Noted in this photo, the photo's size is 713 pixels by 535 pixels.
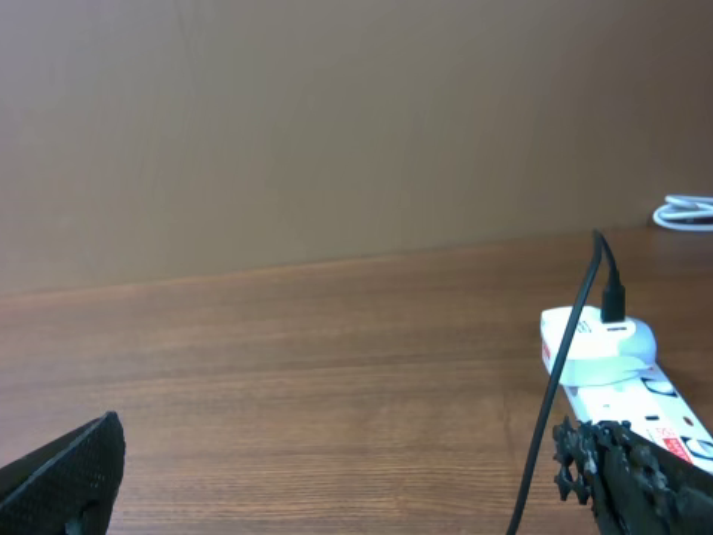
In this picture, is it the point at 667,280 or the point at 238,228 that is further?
the point at 238,228

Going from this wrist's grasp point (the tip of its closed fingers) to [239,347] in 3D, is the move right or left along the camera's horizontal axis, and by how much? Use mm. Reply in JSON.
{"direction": "left", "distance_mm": 117}

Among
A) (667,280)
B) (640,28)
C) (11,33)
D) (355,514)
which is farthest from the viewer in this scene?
(11,33)

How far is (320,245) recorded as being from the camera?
64.4 centimetres

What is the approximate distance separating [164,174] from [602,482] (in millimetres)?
623

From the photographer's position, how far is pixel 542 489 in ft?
0.94

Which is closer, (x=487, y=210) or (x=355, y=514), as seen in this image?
(x=355, y=514)

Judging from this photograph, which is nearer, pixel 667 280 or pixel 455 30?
pixel 667 280

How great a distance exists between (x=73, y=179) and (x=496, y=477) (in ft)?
2.02

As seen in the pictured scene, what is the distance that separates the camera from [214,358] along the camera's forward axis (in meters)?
0.47

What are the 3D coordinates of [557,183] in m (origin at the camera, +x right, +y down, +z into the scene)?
(0.247, -0.103, 0.590)

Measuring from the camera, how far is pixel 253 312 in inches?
21.37

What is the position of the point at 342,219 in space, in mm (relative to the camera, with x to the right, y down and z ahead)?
(-18, -63, 626)

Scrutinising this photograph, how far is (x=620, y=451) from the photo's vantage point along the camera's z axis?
8.3cm

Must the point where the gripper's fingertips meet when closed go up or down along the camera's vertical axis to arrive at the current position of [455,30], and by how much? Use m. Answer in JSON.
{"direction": "up", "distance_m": 0.295}

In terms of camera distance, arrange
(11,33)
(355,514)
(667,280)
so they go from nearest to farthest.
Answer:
(355,514)
(667,280)
(11,33)

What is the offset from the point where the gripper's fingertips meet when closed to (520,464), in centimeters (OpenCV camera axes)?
(10.5, 9.1, 21.2)

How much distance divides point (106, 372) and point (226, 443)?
0.635 ft

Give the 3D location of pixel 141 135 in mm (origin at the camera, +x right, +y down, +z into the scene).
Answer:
(-267, -164, 597)

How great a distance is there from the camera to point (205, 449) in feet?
1.19

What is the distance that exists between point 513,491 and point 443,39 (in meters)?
0.46

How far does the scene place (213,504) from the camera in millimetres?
314

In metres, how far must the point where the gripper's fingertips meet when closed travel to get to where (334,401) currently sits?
0.30

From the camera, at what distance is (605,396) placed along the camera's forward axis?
0.32m

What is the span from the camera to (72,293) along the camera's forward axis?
67.6 centimetres

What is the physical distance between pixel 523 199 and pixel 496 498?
404 millimetres

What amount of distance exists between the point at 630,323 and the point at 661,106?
351 mm
